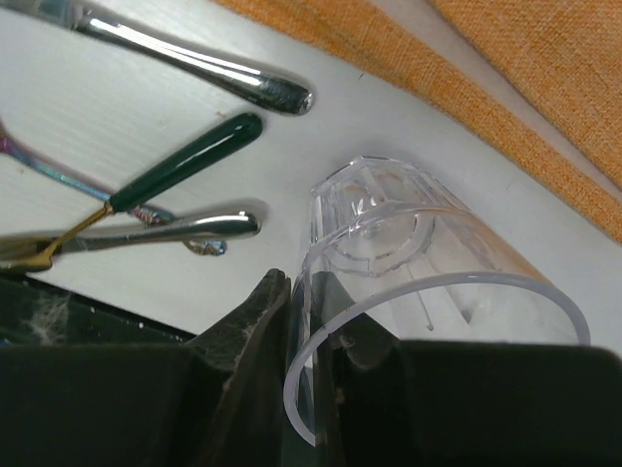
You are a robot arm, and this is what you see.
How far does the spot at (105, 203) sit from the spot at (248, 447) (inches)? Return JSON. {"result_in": 6.6}
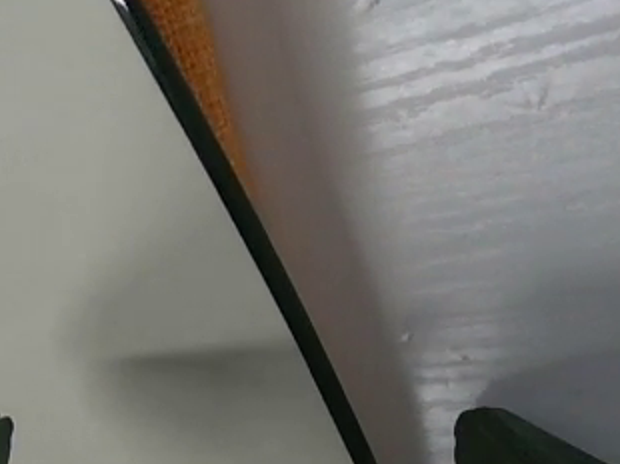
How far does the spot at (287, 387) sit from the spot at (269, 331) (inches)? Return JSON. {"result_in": 0.5}
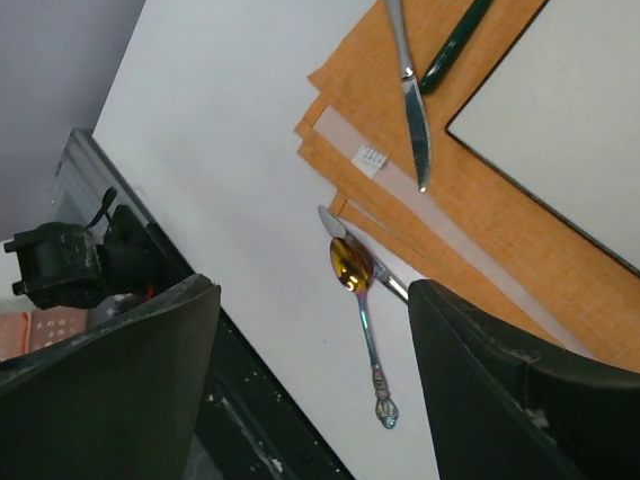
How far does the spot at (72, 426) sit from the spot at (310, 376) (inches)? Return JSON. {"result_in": 14.7}
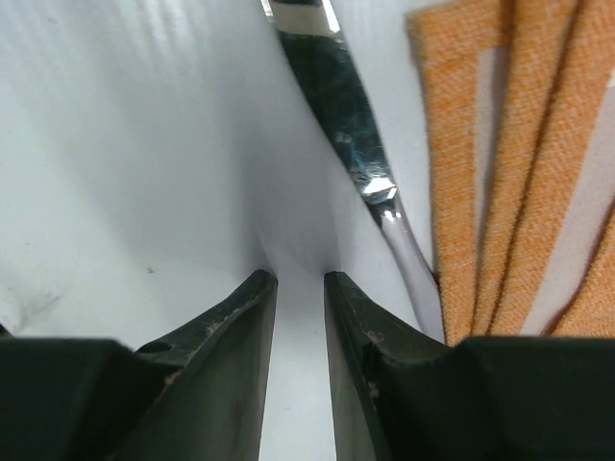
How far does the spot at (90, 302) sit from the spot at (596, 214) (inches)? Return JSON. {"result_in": 7.6}
